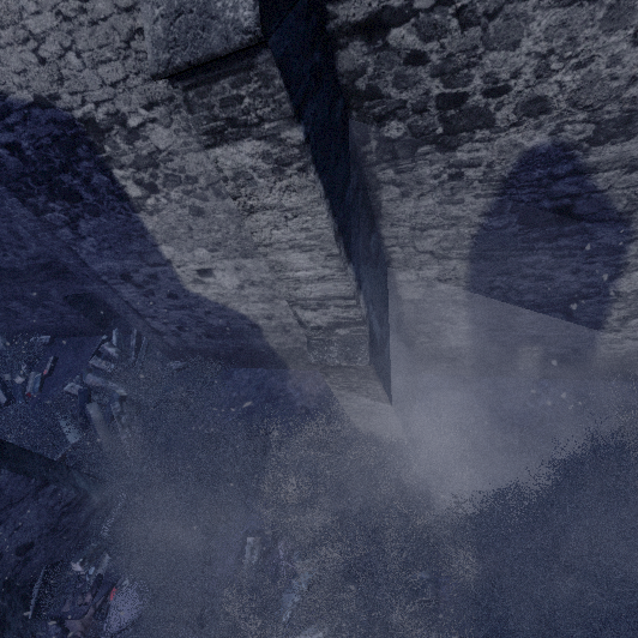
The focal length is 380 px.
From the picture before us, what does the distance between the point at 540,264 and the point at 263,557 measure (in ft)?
15.0

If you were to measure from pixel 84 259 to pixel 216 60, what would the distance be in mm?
4465

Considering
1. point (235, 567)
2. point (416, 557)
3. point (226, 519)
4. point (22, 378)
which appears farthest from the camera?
point (22, 378)

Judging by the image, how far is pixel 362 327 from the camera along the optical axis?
331cm

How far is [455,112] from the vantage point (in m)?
2.75

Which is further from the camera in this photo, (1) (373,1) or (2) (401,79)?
(2) (401,79)

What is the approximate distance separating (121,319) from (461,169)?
8387mm

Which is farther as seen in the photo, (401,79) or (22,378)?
(22,378)

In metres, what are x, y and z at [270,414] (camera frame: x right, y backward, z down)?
(-0.78, -6.17, 1.52)

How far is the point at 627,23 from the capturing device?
7.11 ft

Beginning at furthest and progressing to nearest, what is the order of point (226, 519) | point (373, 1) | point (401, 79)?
point (226, 519), point (401, 79), point (373, 1)

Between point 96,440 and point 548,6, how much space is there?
770 cm

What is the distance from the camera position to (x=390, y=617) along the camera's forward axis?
372cm

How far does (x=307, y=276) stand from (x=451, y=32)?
1834mm

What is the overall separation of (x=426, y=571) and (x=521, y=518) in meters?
1.13

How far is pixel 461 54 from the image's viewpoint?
8.07 ft

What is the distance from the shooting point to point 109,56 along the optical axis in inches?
118

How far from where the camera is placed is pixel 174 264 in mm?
4974

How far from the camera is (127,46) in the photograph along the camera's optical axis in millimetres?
2891

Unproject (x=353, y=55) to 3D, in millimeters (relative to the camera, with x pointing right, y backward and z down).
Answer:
(235, -2604, -1815)

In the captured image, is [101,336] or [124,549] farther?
[101,336]

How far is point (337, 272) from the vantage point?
2871 mm

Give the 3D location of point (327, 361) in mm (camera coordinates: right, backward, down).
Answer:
(82, -3566, 390)
